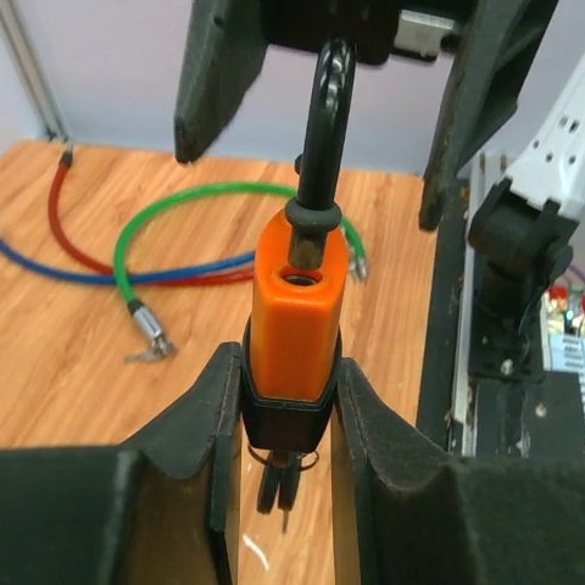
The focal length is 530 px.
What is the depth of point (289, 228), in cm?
10.3
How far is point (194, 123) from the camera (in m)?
0.115
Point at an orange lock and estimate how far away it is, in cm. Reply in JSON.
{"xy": [299, 295], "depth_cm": 9.7}
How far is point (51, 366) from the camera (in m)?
0.551
